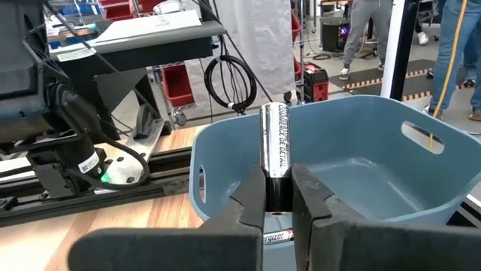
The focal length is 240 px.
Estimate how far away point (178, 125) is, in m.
2.338
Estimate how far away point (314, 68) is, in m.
2.239
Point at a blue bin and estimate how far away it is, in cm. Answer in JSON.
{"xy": [406, 184], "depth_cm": 23.3}
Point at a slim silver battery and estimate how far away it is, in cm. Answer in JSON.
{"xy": [274, 110], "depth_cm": 11.4}
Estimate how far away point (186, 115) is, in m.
2.486
